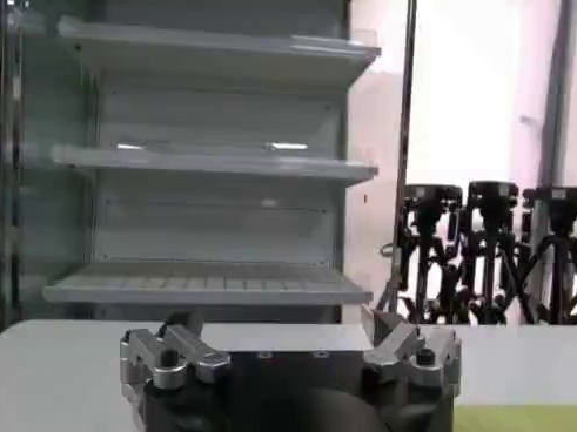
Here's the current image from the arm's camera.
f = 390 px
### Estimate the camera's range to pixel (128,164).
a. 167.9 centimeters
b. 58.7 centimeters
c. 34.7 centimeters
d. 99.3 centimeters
d

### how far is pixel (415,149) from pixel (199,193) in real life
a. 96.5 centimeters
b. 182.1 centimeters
a

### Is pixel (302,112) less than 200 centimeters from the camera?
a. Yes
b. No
a

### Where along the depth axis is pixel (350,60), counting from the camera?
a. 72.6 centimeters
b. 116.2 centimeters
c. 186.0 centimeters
b

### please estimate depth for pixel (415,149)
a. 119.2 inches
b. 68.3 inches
b

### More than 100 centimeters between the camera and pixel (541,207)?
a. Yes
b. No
a

